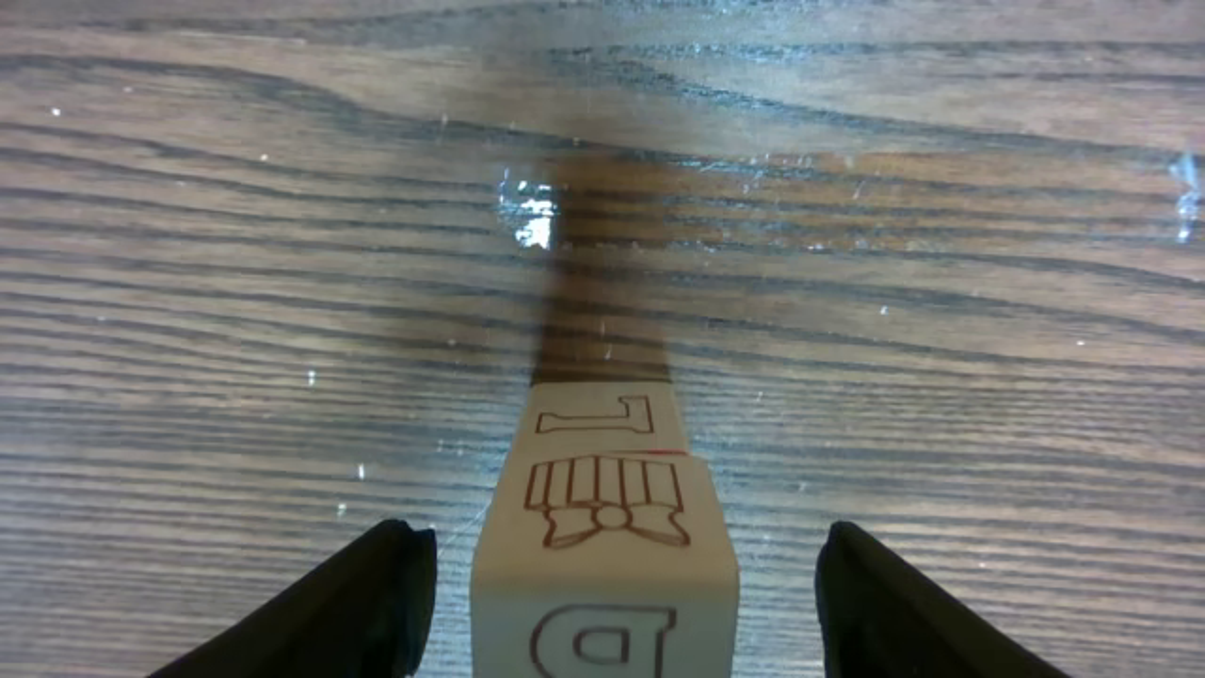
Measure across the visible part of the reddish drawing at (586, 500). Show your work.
True size: about 2.1 cm
Edges: (526, 500), (682, 500)
Apparent size = 682 - 526 = 156 px
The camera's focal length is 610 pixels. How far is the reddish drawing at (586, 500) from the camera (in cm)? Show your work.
Depth = focal length * true size / apparent size = 610 * 2.1 / 156 = 8.2 cm
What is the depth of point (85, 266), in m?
0.119
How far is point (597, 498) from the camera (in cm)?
8.3
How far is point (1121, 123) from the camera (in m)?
0.110
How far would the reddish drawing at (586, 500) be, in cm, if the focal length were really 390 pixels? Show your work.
Depth = focal length * true size / apparent size = 390 * 2.1 / 156 = 5.2 cm
